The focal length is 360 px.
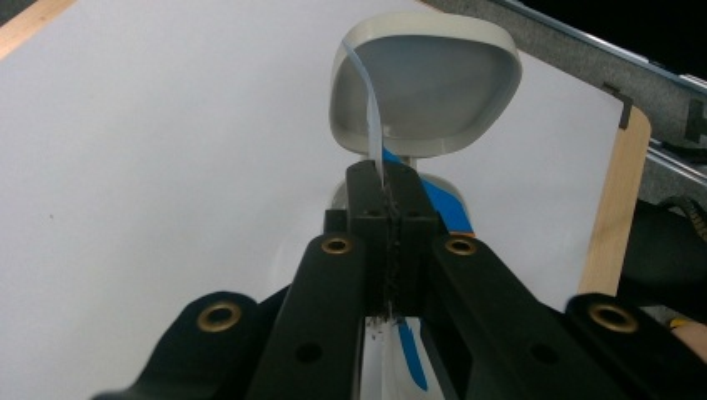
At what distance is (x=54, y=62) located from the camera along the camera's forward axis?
11.95 inches

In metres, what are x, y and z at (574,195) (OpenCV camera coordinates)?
(0.195, -0.004, 0.318)

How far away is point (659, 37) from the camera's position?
114.5 centimetres

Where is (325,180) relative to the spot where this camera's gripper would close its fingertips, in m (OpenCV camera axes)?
(-0.032, -0.017, 0.182)

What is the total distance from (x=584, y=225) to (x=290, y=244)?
0.814 ft

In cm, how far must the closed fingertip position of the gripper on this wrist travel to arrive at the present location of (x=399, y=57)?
6.0

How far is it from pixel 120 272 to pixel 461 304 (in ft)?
0.85

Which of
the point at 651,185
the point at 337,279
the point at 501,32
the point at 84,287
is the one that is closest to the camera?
the point at 337,279

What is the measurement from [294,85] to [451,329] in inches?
11.46

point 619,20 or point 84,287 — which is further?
point 619,20

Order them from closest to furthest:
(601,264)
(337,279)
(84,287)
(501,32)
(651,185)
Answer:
(337,279) < (501,32) < (84,287) < (601,264) < (651,185)

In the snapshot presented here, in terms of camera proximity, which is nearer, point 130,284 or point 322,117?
point 130,284

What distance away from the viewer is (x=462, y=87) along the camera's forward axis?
0.15 m

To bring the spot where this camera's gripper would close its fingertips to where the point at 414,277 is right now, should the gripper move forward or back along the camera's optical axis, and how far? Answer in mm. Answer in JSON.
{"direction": "back", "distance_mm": 21}

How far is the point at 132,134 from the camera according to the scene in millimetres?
288

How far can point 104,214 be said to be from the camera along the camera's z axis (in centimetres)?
26.2

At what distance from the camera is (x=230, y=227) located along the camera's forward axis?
0.27m

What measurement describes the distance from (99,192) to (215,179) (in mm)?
84

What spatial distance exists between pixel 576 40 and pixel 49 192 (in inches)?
58.27

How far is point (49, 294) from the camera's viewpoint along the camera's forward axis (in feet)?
0.78

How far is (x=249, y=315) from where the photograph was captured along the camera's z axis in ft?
0.20

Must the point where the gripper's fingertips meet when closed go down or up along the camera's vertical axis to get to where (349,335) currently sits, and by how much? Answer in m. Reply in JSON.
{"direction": "down", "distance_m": 0.019}

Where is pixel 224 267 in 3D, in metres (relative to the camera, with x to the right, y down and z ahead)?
(-0.092, 0.048, 0.258)

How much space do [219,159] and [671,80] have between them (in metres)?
1.62

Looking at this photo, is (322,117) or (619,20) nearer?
(322,117)

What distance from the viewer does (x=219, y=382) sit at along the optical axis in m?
0.05

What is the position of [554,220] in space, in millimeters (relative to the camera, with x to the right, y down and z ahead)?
(171, 18, 307)
